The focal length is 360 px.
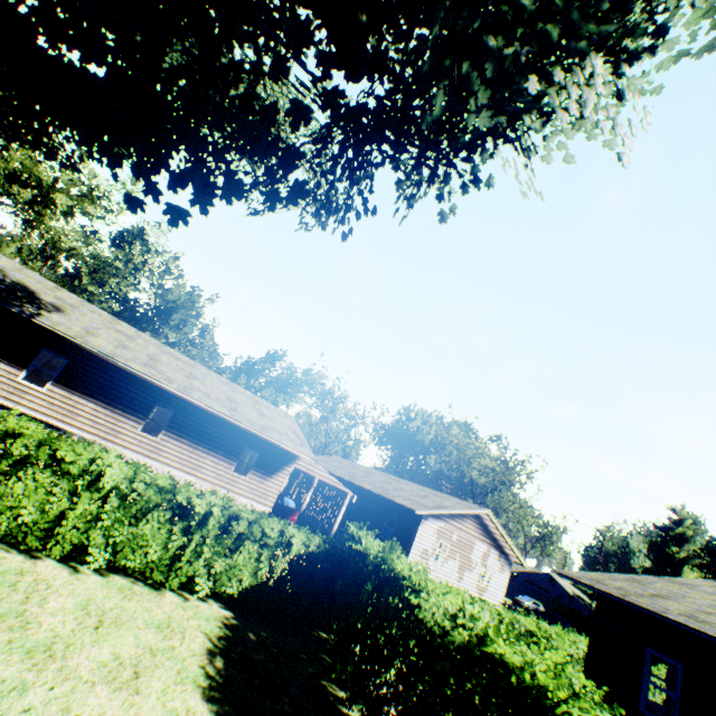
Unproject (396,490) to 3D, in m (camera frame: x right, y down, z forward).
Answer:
(2.91, 9.99, 26.98)

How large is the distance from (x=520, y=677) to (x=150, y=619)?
22.5 ft

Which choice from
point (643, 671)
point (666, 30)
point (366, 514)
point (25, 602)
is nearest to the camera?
point (25, 602)

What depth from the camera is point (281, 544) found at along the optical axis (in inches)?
392

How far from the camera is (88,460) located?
26.6 feet

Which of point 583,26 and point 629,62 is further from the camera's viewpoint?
point 629,62

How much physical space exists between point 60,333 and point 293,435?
1249 centimetres

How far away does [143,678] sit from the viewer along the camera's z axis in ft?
18.4

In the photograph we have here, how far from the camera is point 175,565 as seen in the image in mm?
8570

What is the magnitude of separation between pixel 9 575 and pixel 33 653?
2153 mm

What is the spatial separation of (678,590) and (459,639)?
11.9 meters

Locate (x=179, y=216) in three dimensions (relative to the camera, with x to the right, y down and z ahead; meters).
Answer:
(-4.72, -3.75, 9.48)

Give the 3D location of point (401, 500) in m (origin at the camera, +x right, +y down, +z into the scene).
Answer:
(2.85, 9.43, 23.66)

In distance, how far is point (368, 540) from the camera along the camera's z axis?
1018cm

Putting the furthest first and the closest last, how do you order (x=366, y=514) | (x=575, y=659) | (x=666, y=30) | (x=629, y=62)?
1. (x=366, y=514)
2. (x=575, y=659)
3. (x=629, y=62)
4. (x=666, y=30)

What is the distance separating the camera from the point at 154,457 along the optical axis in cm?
1742

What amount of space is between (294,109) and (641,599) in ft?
54.9

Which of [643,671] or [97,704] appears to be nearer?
[97,704]

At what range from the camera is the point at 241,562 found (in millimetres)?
9234

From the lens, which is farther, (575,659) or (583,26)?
(575,659)

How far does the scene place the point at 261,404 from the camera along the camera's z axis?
24.0m

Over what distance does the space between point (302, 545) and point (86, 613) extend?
5117mm

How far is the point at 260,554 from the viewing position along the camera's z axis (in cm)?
1069
